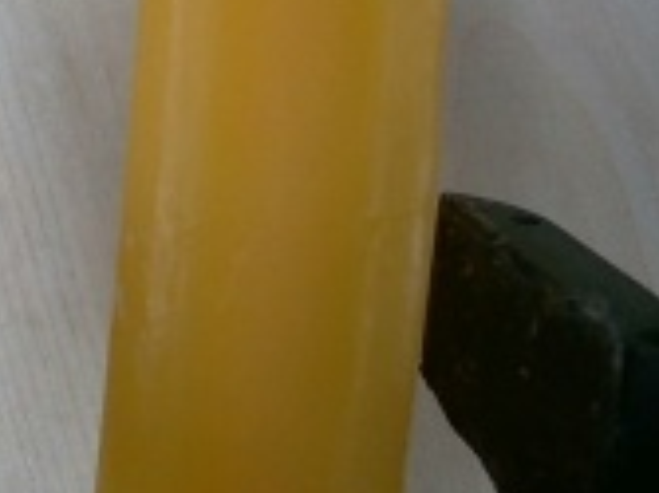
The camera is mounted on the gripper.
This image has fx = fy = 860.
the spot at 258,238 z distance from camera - 7 cm
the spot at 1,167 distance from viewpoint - 15 cm
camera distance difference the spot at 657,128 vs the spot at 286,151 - 9 cm
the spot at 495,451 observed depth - 9 cm
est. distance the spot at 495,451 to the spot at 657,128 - 9 cm
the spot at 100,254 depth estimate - 15 cm
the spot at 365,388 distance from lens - 8 cm
